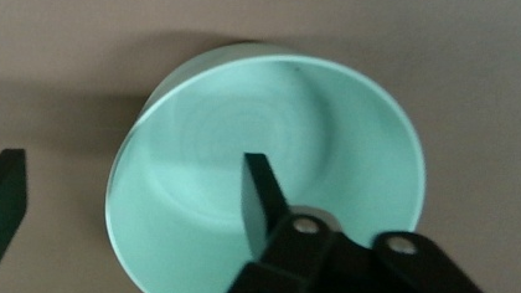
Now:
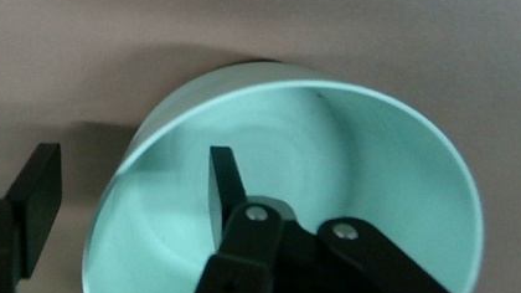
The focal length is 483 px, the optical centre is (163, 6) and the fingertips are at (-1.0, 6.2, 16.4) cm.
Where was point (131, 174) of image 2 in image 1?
[141, 134]
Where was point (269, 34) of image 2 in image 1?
[254, 18]
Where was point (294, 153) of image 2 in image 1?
[278, 119]
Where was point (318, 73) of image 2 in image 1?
[295, 51]
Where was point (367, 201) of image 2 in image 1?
[340, 160]
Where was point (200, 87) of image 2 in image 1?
[196, 63]
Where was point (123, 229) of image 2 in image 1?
[136, 179]
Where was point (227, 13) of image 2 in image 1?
[220, 0]
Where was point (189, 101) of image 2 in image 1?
[187, 74]
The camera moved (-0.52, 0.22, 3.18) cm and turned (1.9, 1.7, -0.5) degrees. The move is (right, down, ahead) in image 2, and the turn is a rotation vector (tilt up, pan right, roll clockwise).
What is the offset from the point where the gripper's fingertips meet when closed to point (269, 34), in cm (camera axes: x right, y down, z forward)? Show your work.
In image 1: (254, 18)
Lens distortion: small
Corrected for the turn = (254, 18) rotated by (-1.9, -1.7, 0.5) degrees = (239, 35)
Parallax in x = 239 - 269 = -30 px
Pixels from centre = 239 - 163 = 76 px
Depth = (focal length * move right - pixels from centre * move ahead) / parallax = (483 * (-0.52) - 76 * 3.18) / (-30) = (-251.16 - 241.68) / (-30) = -492.84 / (-30) = 16.4 cm
Right of the camera = (x - centre x) * depth / focal length = (269 - 163) * 16.4 / 483 = 3.6 cm
Down from the camera = (y - centre y) * depth / focal length = (34 - 6) * 16.4 / 483 = 1.0 cm
Offset = (right, down, depth) - fingertips = (3.6, 1.0, 16.4) - (-1.0, 6.2, 16.4) = (4.6, -5.2, 0.0) cm
Is that point where the fingertips would close? no
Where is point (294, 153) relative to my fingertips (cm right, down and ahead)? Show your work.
In image 1: (278, 119)
Lens distortion: small
Corrected for the turn = (278, 119) rotated by (-1.9, -1.7, 0.5) degrees = (263, 136)
Parallax in x = 263 - 294 = -31 px
Pixels from centre = 263 - 163 = 100 px
Depth = (focal length * move right - pixels from centre * move ahead) / parallax = (483 * (-0.52) - 100 * 3.18) / (-31) = (-251.16 - 318) / (-31) = -569.16 / (-31) = 18.4 cm
Right of the camera = (x - centre x) * depth / focal length = (294 - 163) * 18.4 / 483 = 5.0 cm
Down from the camera = (y - centre y) * depth / focal length = (153 - 6) * 18.4 / 483 = 5.6 cm
Offset = (right, down, depth) - fingertips = (5.0, 5.6, 18.4) - (-1.0, 6.2, 16.4) = (6.0, -0.6, 2.0) cm
Is that point where the fingertips would close? no
